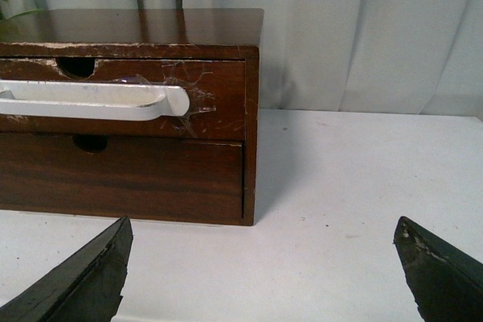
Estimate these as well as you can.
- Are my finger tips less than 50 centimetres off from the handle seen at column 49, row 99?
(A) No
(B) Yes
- B
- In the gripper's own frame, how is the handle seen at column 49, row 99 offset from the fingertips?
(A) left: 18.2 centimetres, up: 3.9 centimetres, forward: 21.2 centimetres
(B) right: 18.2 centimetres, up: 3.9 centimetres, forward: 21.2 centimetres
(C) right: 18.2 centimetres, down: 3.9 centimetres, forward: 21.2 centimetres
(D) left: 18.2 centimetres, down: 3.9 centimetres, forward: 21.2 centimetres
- D
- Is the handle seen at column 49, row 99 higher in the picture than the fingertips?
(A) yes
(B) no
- A
